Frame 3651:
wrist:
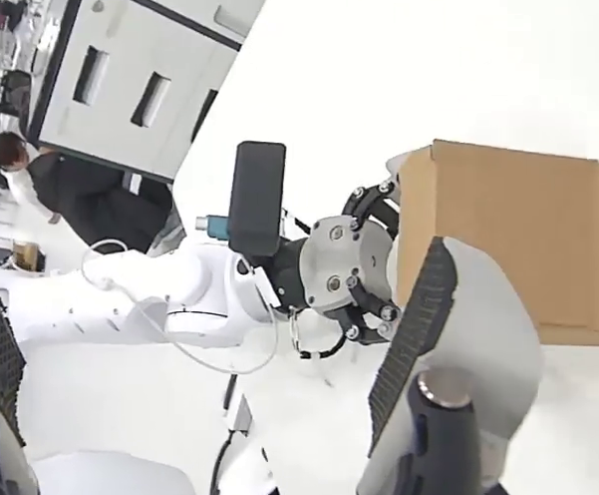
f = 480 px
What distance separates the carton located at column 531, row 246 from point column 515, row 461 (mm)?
~162 mm
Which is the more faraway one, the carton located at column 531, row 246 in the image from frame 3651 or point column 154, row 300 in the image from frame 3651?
Point column 154, row 300 in the image from frame 3651
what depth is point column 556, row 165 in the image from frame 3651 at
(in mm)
~249 mm
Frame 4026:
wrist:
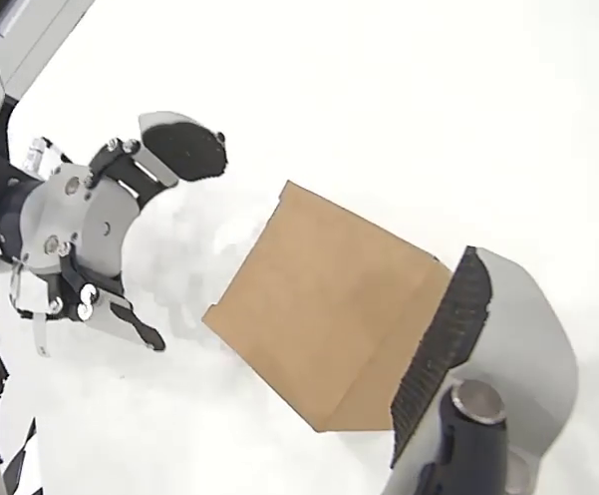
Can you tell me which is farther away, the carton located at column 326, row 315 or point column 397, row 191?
Point column 397, row 191
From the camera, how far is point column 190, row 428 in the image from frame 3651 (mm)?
~1909 mm
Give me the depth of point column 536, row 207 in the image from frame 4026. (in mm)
~252 mm
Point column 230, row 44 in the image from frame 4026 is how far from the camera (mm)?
~422 mm
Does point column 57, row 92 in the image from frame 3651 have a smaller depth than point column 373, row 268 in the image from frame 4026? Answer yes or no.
No
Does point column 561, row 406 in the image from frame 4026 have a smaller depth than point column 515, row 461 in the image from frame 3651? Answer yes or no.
Yes
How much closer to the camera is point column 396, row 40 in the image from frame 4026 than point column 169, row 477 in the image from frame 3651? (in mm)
215 mm
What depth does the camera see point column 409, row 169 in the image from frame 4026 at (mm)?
~297 mm
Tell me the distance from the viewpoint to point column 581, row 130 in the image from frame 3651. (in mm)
~338 mm
